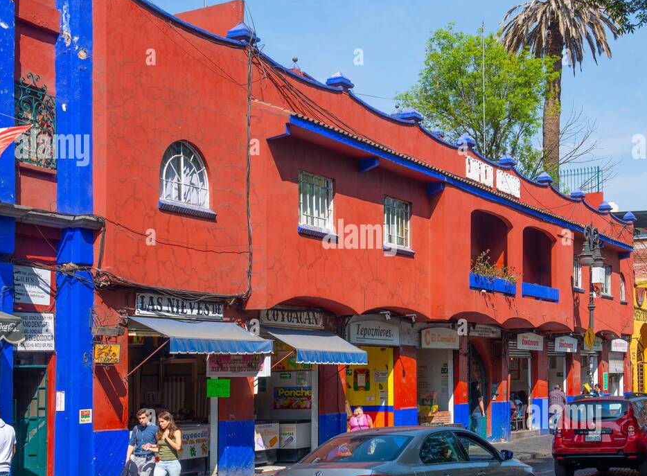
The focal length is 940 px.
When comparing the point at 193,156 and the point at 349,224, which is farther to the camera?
the point at 349,224

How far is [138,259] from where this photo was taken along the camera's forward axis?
1611cm

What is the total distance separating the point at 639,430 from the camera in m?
17.3

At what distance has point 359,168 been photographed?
21.8 meters

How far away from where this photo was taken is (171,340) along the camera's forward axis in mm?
15472

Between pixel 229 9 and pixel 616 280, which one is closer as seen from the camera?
pixel 229 9

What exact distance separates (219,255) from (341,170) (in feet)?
14.4

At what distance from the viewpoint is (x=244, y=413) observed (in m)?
18.6

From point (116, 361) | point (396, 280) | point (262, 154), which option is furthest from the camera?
point (396, 280)

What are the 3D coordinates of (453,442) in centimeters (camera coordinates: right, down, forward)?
(161, 254, 1159)

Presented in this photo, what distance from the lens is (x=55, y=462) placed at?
14.9 metres

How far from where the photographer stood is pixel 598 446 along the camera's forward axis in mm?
17548

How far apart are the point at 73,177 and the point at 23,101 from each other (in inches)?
56.0

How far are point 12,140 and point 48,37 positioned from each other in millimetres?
3124

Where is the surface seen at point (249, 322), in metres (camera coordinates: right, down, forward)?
(-1.47, 1.67, 18.66)

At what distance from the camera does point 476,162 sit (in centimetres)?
2760

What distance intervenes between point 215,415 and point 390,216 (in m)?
7.61

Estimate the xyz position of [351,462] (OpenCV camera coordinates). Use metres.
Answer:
(0.32, 2.55, 10.62)

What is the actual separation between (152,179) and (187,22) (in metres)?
3.87

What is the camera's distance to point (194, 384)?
1838cm

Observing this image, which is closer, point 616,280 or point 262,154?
point 262,154

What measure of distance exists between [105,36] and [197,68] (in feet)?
7.96

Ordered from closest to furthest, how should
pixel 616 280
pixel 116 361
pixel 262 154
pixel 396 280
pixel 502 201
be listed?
pixel 116 361
pixel 262 154
pixel 396 280
pixel 502 201
pixel 616 280
